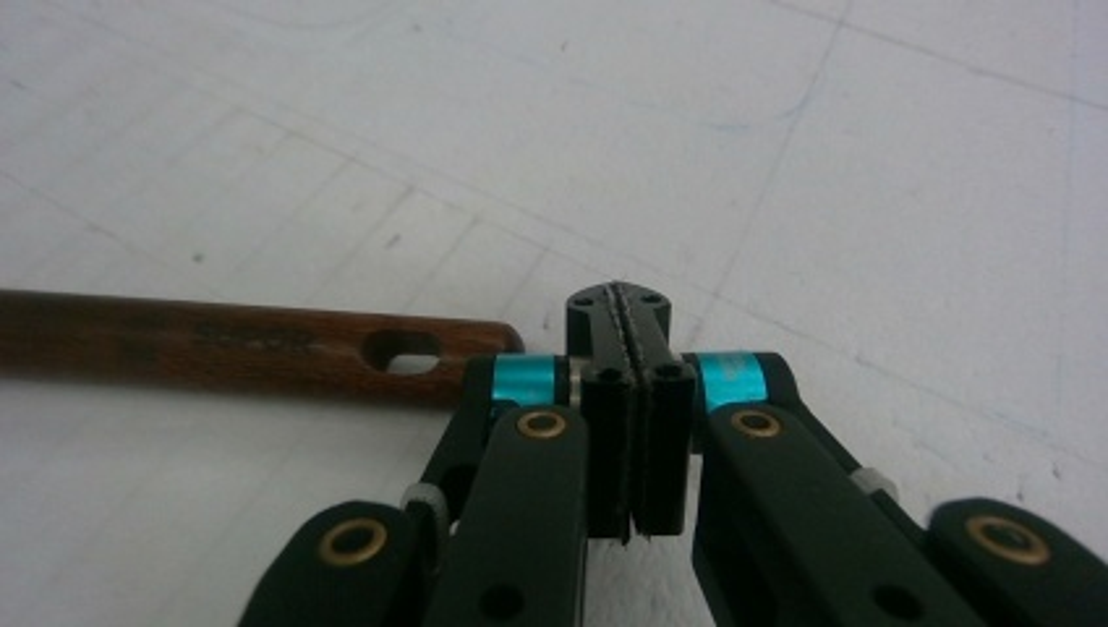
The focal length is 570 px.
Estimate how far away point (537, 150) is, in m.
0.15
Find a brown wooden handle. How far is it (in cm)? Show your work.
Location: (239, 348)
Endpoints: (256, 393), (262, 307)
Span in the image = √((262 − 256)² + (393 − 307)²) = 86 px
Physical span ≈ 1.7 cm
Distance = focal length × physical span ÷ span in the image = 570 × 1.7 ÷ 86 = 11.3 cm
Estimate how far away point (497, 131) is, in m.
0.15
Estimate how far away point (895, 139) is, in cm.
16.1
